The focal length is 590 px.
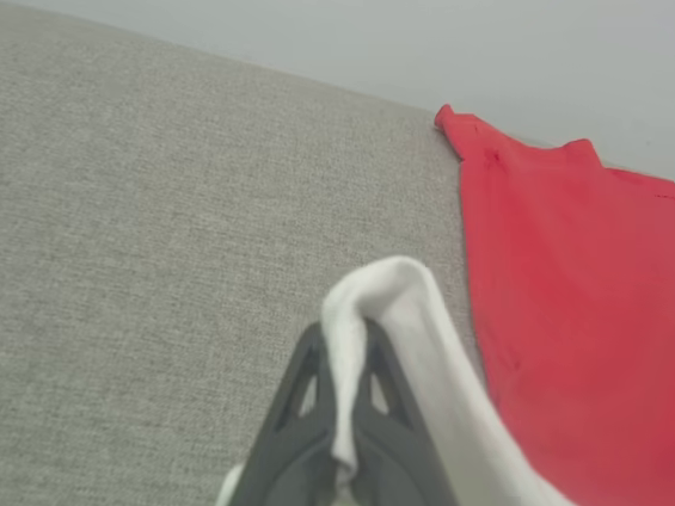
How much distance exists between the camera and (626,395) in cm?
20.9

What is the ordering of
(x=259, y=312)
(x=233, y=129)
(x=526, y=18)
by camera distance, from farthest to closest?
(x=526, y=18) → (x=233, y=129) → (x=259, y=312)

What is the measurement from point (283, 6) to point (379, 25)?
0.275 feet

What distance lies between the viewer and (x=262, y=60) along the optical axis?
0.55 metres

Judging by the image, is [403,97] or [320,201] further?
[403,97]

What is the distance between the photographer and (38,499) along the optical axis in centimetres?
13.7

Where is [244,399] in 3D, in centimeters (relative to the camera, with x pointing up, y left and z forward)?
(-4.3, 2.8, 17.1)

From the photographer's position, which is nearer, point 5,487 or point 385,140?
point 5,487

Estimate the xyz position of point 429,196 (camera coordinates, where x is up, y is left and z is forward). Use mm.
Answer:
(28, -45, 289)

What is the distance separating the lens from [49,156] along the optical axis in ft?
0.78

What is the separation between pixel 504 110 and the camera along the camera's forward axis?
1.868 ft

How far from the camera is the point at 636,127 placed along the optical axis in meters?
0.58

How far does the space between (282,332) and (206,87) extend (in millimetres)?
187

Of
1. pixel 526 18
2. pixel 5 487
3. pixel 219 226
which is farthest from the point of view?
pixel 526 18

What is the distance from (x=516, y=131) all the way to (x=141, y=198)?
0.44 metres

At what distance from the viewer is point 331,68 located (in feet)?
1.81

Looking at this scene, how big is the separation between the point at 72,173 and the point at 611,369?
0.22 meters

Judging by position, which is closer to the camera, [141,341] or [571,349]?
[141,341]

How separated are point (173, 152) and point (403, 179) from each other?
11.0 cm

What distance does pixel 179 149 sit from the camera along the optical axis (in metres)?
0.27

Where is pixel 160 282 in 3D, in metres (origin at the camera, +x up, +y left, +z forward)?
(-0.010, 0.059, 0.198)

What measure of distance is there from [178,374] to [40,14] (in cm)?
29.8

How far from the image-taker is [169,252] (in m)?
0.21
